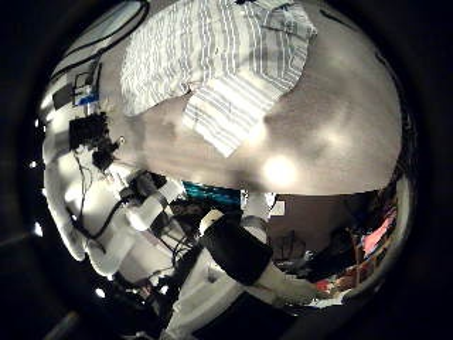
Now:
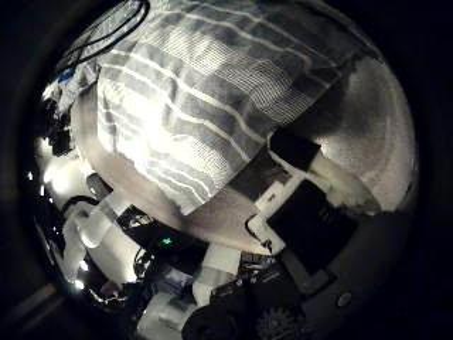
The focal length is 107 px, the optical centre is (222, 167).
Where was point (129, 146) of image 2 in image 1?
[205, 131]
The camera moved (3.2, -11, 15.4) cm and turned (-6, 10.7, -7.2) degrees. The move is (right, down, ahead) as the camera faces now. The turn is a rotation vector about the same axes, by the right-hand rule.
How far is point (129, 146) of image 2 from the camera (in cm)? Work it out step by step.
Same point in image 1: (205, 131)
Lens distortion: too large to triangulate
Depth by eye ≈ 10.4 cm
